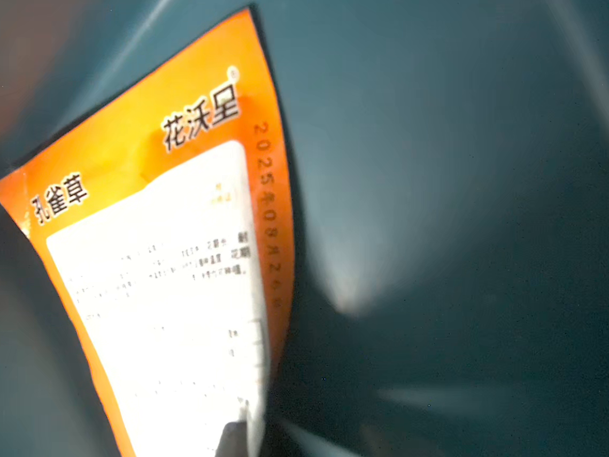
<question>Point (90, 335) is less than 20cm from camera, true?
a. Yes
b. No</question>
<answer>a</answer>
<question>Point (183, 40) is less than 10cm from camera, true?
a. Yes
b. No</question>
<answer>a</answer>
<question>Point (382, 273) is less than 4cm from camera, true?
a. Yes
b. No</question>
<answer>b</answer>
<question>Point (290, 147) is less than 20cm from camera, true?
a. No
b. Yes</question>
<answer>b</answer>
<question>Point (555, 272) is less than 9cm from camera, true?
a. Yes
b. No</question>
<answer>a</answer>
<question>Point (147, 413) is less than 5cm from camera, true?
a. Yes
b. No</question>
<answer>b</answer>
